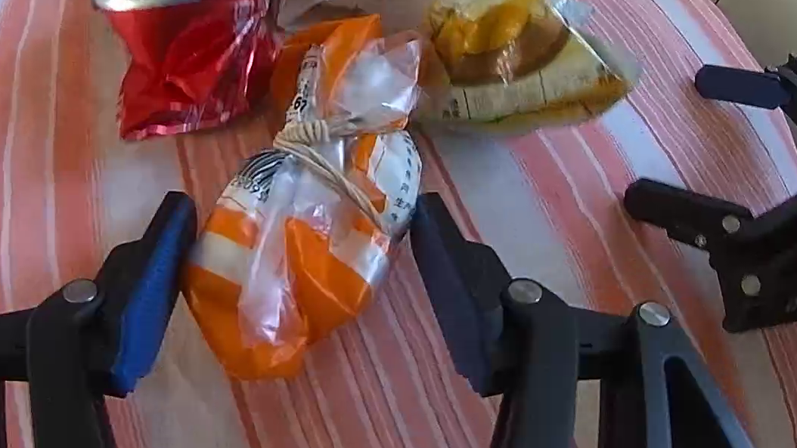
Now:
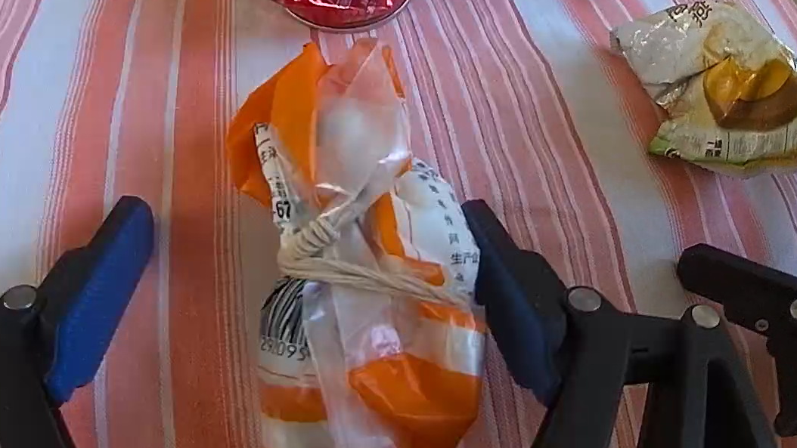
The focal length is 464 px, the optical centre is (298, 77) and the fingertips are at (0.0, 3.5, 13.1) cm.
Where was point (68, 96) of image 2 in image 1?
out of view
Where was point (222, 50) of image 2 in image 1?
[92, 174]
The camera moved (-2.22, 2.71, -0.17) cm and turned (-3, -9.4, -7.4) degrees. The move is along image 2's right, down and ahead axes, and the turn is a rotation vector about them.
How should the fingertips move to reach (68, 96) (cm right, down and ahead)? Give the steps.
Same point in image 1: out of view, so can't triangulate
Depth ≈ 14.1 cm
Right of the camera ≈ -7.7 cm
Down from the camera ≈ 0.6 cm
From the fingertips = (right, down, depth) − fingertips = (-7.7, 0.6, 14.1) − (0.0, 3.5, 13.1) = (-7.7, -2.9, 1.0) cm
Would closing now pinch that exact spot? no
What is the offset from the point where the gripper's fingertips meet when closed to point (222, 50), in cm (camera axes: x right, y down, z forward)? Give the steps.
Same point in image 1: (92, 174)
Lens distortion: too large to triangulate
Depth ≈ 15.3 cm
Right of the camera = (x − centre x) × depth / focal length = (222 − 298) × 15.3 / 464 = -2.5 cm
Down from the camera = (y − centre y) × depth / focal length = (50 − 77) × 15.3 / 464 = -0.9 cm
From the fingertips = (right, down, depth) − fingertips = (-2.5, -0.9, 15.3) − (0.0, 3.5, 13.1) = (-2.5, -4.4, 2.2) cm
Would closing now pinch that exact spot? no
